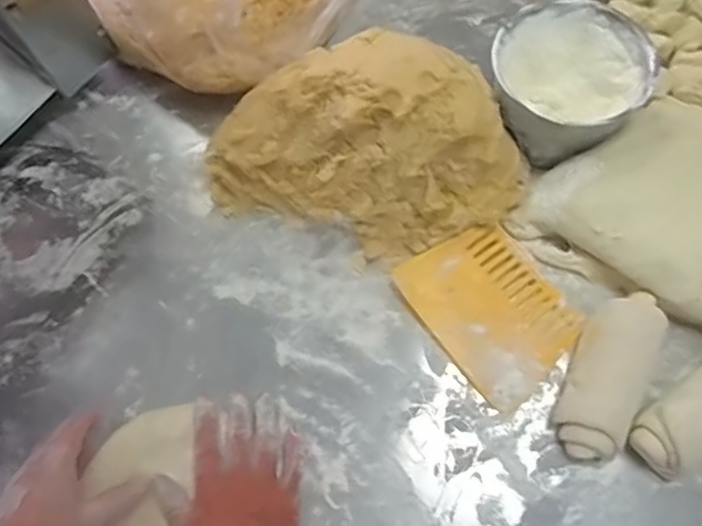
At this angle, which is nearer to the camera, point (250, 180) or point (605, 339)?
point (605, 339)

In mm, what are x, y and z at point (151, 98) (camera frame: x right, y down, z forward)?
(-231, -190, 710)

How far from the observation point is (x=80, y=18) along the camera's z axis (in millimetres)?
664

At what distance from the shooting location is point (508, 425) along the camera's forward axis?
1.735 ft

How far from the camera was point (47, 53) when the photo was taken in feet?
2.15

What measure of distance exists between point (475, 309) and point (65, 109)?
517 mm

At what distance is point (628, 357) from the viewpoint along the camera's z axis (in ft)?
1.67

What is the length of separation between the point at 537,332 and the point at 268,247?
0.28 metres

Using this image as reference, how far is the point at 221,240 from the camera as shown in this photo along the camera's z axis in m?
0.63

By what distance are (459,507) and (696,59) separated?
54.5cm

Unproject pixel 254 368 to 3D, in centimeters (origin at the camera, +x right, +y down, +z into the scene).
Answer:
(-9.1, 9.9, 56.8)

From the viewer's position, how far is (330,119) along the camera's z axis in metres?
0.57

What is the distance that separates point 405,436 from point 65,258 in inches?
15.40

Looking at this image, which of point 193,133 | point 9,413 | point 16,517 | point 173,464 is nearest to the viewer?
point 16,517

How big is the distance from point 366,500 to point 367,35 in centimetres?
43.4

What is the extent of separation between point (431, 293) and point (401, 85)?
0.19 metres

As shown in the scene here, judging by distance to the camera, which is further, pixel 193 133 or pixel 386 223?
pixel 193 133

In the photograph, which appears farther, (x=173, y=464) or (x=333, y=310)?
(x=333, y=310)

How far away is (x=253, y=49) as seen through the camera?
669mm

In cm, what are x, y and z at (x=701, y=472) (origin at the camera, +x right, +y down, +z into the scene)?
(29.9, 17.9, 49.7)

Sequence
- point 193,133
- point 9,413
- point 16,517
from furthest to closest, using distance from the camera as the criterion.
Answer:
1. point 193,133
2. point 9,413
3. point 16,517

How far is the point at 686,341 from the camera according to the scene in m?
0.55

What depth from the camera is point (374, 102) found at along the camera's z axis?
1.789 ft
